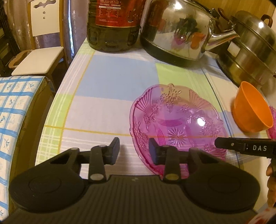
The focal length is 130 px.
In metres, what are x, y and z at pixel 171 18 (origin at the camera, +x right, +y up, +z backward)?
(0.095, 0.239, -0.265)

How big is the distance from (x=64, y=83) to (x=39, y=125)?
0.595m

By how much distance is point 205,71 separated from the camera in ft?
1.235

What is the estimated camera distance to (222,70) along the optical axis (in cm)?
41.6

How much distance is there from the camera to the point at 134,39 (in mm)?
341

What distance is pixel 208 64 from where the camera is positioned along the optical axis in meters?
0.419

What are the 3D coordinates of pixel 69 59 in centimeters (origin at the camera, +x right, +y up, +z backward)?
(-75.8, 58.8, -126.5)

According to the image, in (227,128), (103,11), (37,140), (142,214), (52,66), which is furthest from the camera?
(52,66)

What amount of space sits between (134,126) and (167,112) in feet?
0.276

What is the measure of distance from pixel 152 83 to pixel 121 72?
78 millimetres

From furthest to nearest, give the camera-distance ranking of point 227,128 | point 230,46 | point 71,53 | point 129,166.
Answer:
point 71,53, point 230,46, point 227,128, point 129,166

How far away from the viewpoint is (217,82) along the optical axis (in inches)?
14.04

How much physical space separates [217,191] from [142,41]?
41.1 centimetres

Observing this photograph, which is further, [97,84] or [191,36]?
[191,36]

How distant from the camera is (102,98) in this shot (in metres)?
0.240

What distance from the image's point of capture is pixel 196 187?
0.049 m

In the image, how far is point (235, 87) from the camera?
36.9 centimetres

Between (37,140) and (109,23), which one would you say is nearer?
(109,23)

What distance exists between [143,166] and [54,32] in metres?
1.254

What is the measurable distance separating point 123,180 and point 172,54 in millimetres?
354

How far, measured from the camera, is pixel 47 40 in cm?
109.9

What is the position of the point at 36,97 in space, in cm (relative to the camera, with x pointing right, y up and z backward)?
(-56.3, 7.0, -57.3)

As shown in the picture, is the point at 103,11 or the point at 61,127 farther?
the point at 103,11
